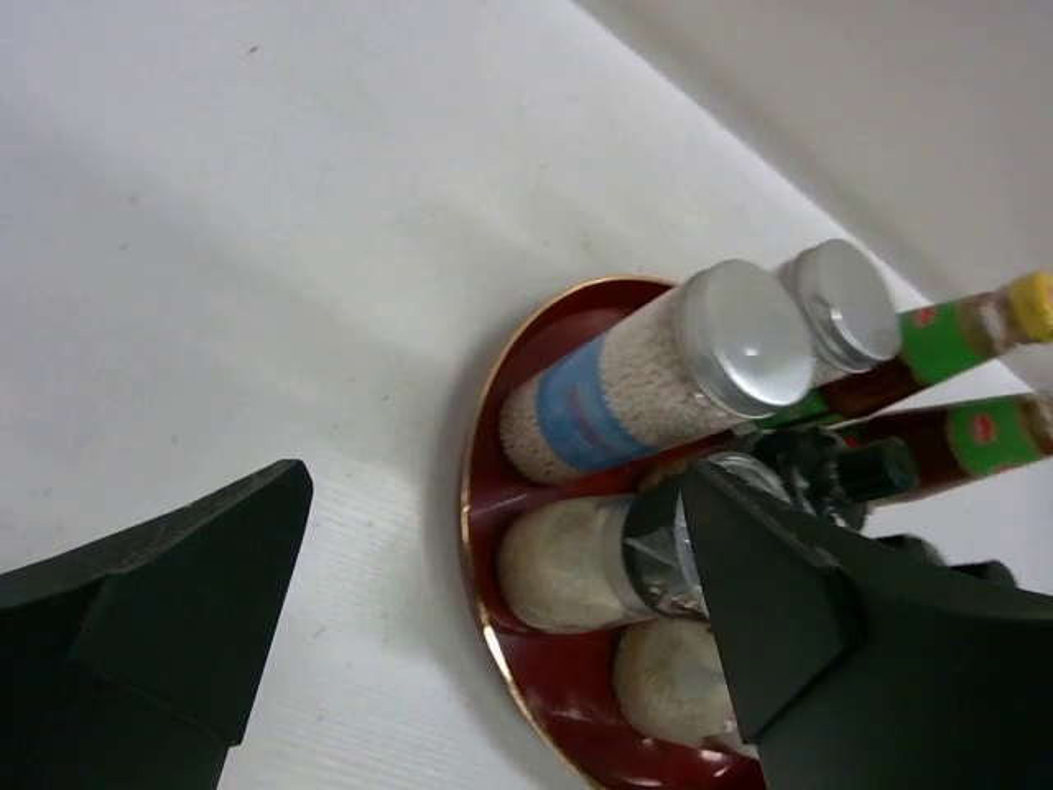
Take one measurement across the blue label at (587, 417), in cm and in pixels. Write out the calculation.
Real size ≈ 5.4 cm
Edge pixels: (562, 360), (609, 468)
Size in pixels = √((609 - 562)² + (468 - 360)²) = 118 px
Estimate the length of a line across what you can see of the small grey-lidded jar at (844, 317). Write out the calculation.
Real size ≈ 5.7 cm
Edge pixels: (820, 243), (862, 371)
Size in pixels = √((862 - 820)² + (371 - 243)²) = 135 px
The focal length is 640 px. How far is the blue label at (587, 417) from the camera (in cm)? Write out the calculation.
Distance from the camera = focal length · real size / size in pixels = 640 · 5.4 / 118 = 29.3 cm
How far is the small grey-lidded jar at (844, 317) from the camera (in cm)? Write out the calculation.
Distance from the camera = focal length · real size / size in pixels = 640 · 5.7 / 135 = 27.0 cm
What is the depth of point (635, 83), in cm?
50.0
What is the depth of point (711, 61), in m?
0.545
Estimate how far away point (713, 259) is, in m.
0.484
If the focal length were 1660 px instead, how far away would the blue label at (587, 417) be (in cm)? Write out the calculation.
Distance from the camera = focal length · real size / size in pixels = 1660 · 5.4 / 118 = 76.0 cm
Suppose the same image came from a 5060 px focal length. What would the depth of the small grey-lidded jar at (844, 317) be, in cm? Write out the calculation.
Distance from the camera = focal length · real size / size in pixels = 5060 · 5.7 / 135 = 213.6 cm
